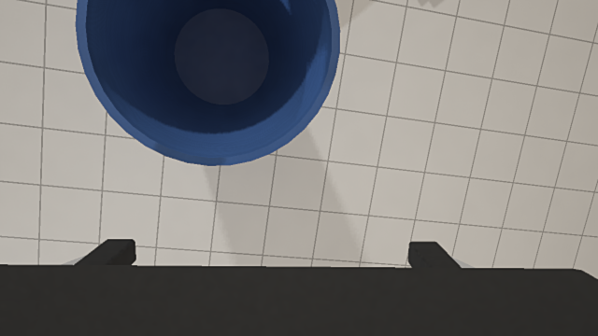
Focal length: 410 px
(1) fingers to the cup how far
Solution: 0.132 m.
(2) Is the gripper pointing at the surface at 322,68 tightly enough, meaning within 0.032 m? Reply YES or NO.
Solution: NO.
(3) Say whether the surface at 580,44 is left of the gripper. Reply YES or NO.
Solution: NO.
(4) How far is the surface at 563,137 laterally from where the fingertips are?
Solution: 0.197 m right.
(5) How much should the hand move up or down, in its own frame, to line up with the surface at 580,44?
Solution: 0.089 m up.
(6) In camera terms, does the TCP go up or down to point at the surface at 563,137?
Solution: Up.
